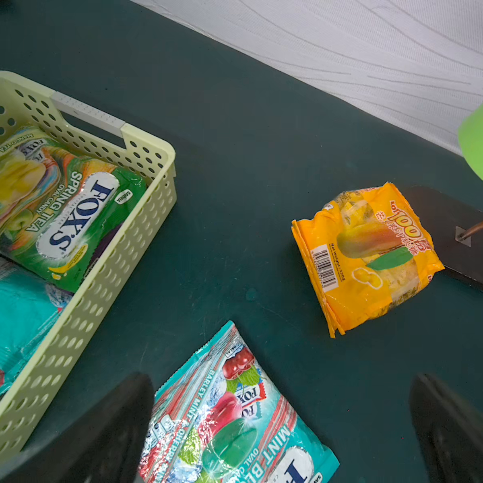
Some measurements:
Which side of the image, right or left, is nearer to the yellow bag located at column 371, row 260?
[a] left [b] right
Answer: b
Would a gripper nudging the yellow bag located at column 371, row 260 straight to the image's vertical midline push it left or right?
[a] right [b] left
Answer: b
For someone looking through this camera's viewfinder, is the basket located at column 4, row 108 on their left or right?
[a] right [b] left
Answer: b
